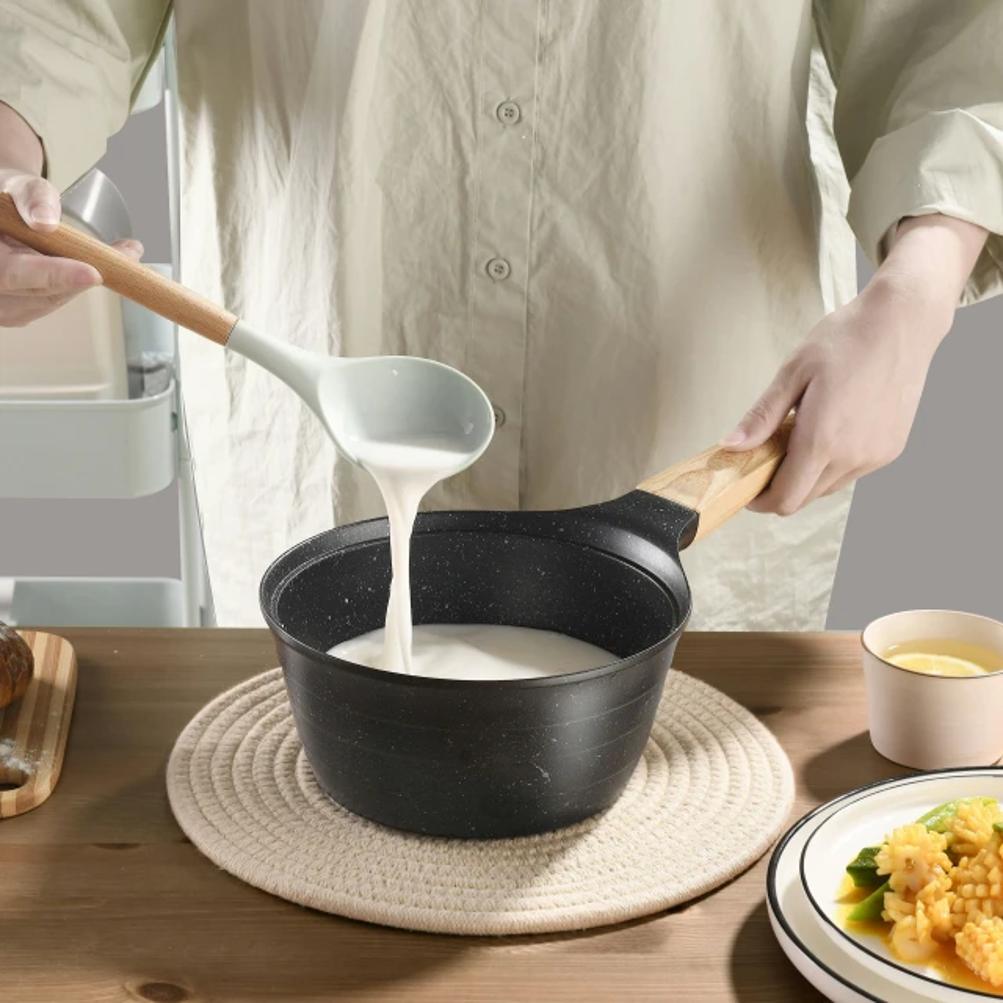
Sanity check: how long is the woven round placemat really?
27.1 cm.
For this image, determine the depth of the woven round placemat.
97.3 cm.
